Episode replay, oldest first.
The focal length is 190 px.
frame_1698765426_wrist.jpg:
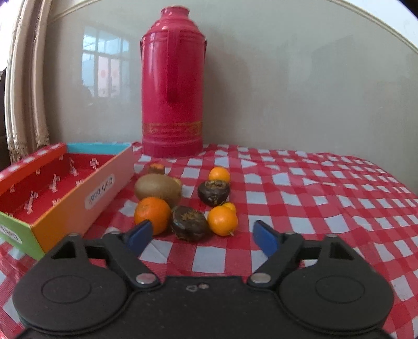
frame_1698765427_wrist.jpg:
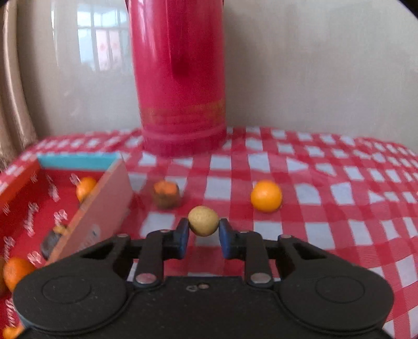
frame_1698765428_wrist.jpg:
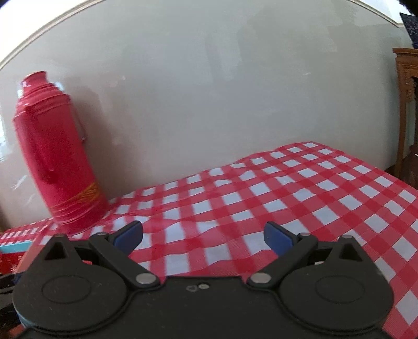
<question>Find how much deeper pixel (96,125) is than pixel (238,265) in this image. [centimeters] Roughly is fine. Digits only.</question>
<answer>21</answer>
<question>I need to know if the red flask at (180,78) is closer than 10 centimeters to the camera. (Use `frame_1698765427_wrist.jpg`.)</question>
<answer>No</answer>
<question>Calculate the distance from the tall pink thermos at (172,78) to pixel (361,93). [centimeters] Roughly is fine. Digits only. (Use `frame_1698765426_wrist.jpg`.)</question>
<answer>58</answer>
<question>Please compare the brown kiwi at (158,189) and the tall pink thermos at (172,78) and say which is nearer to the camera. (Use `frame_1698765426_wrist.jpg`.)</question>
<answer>brown kiwi</answer>
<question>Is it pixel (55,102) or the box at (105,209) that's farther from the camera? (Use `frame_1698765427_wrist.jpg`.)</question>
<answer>pixel (55,102)</answer>
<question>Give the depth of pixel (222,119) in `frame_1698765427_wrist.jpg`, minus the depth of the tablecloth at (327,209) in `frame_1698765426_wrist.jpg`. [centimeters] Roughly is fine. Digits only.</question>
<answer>5</answer>
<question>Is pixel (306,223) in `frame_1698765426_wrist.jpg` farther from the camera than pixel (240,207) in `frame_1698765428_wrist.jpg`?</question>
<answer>No</answer>
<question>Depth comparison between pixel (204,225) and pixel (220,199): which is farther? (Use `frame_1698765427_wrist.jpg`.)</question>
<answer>pixel (220,199)</answer>
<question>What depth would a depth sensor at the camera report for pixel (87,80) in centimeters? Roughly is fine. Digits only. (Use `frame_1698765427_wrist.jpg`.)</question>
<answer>38</answer>
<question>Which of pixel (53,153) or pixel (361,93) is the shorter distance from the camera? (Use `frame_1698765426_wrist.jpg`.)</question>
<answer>pixel (53,153)</answer>
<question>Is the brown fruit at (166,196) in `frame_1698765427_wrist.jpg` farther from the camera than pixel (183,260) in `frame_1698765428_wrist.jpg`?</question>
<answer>No</answer>
